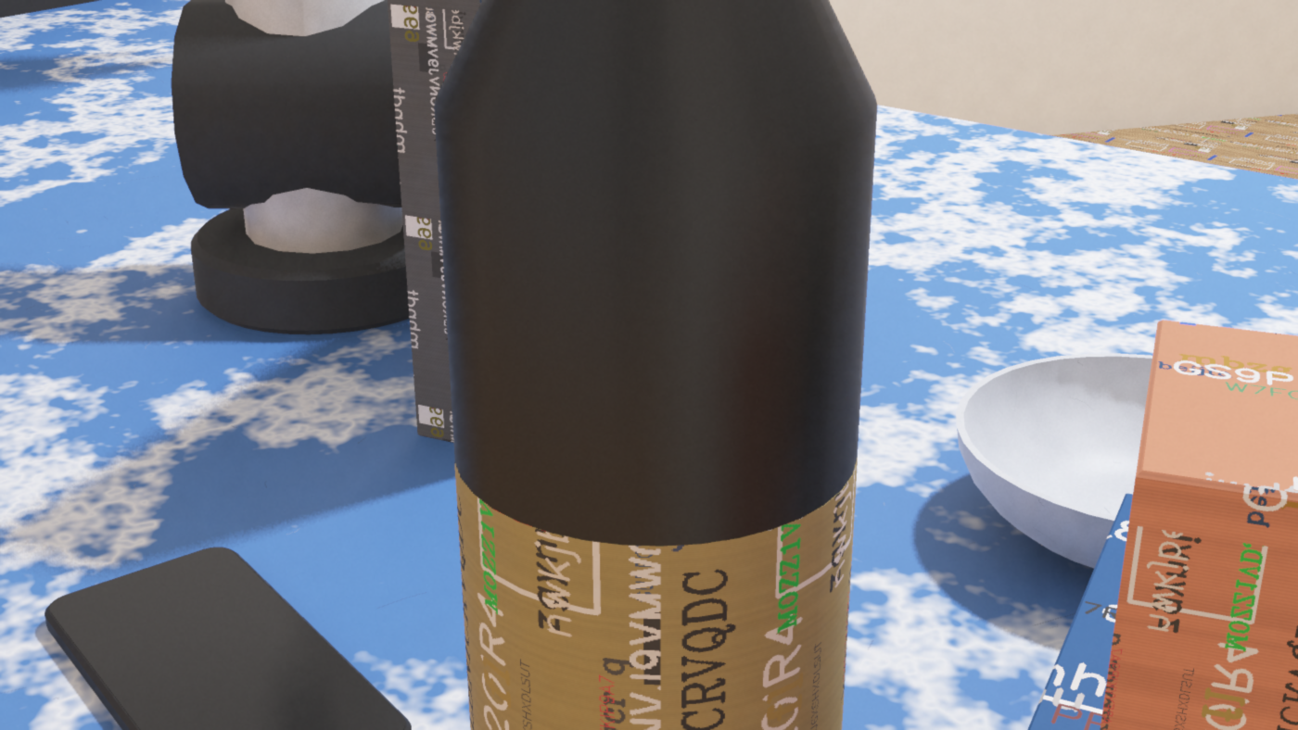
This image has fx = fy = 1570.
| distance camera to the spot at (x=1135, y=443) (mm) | 661 |
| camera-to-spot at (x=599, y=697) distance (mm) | 320 |
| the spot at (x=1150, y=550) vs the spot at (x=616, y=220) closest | spot at (x=1150, y=550) |
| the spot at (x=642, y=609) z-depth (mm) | 310 |
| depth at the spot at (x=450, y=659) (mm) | 538 |
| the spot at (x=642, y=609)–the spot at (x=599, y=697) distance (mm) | 24 |
